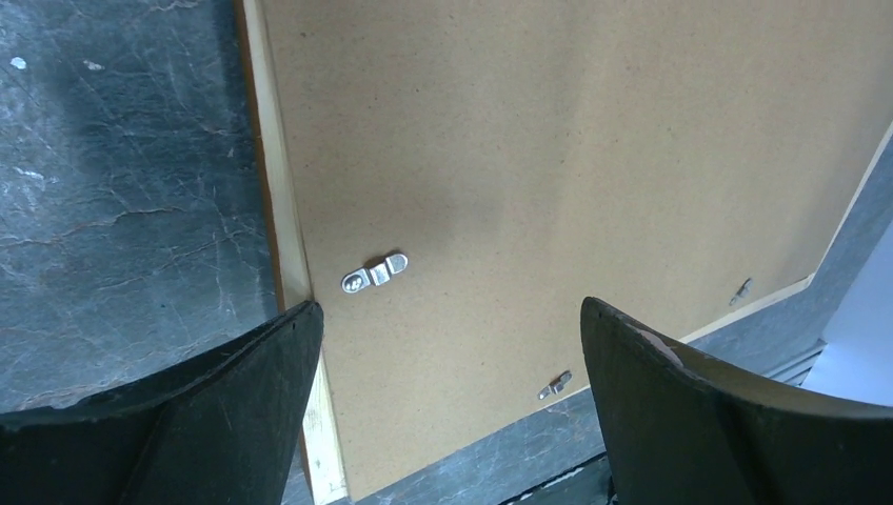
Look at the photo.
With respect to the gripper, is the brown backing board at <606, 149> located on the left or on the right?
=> Right.
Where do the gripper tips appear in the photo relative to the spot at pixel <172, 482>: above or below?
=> Above.
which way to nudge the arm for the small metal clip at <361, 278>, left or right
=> Left.
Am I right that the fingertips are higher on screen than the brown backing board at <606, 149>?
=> No.
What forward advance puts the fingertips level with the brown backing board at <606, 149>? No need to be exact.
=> About 8cm.
